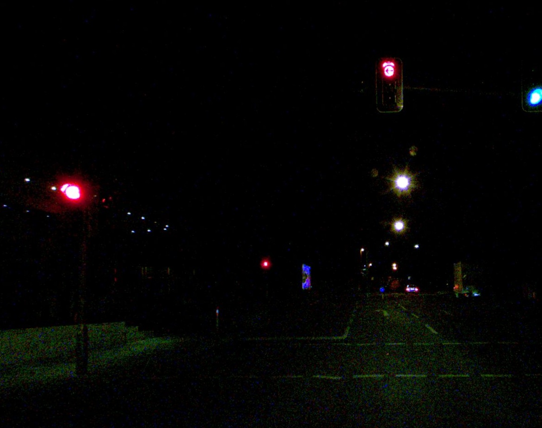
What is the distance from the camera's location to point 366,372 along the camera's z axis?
281 inches

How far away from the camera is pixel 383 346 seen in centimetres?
1015

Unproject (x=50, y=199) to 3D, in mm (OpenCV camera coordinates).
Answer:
(-4046, -186, 10214)

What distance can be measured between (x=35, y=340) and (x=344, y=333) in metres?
7.45

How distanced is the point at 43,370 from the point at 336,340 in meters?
6.24

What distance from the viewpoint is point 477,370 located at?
267 inches

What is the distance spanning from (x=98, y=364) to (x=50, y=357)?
3.90ft

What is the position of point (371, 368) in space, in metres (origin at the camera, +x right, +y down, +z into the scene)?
(1.76, 2.68, 7.58)

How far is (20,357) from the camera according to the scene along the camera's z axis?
30.4 feet

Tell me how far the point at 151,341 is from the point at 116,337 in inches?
31.7

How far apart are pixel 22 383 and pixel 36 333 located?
2094 mm

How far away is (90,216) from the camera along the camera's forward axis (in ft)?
29.6

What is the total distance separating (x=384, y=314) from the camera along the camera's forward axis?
20.0 metres

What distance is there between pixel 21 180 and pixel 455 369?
304 inches

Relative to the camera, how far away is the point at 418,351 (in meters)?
9.26

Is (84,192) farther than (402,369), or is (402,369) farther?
(84,192)

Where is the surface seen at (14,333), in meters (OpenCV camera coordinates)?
(-4.37, 2.17, 9.22)

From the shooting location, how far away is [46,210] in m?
10.3

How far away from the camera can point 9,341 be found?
9083mm

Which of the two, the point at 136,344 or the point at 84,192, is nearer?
the point at 84,192

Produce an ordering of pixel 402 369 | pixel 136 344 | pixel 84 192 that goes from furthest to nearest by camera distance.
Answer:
pixel 136 344 > pixel 84 192 > pixel 402 369

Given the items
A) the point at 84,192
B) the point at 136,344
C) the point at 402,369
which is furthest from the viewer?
the point at 136,344
